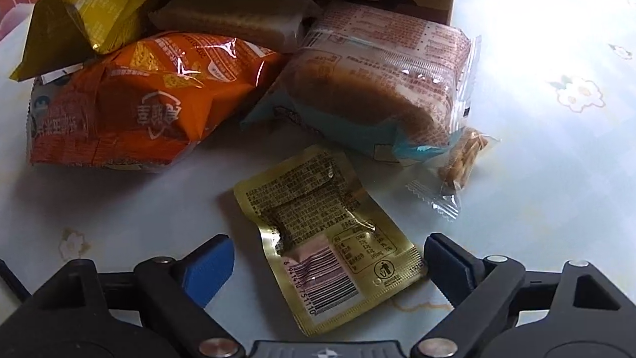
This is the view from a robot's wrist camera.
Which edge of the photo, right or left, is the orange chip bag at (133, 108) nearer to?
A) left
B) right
A
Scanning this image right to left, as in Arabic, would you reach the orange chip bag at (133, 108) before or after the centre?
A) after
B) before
A
